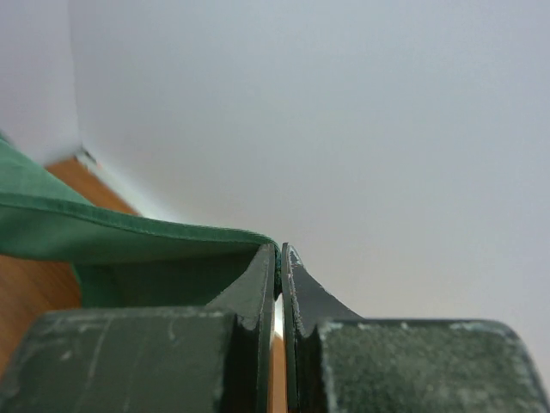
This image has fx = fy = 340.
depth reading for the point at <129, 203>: 29.4 inches
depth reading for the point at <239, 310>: 3.1 inches
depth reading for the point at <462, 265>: 16.3 inches
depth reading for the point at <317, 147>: 18.0 inches
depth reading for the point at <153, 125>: 24.2 inches
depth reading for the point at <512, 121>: 13.1 inches
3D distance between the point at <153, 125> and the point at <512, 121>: 21.6 inches
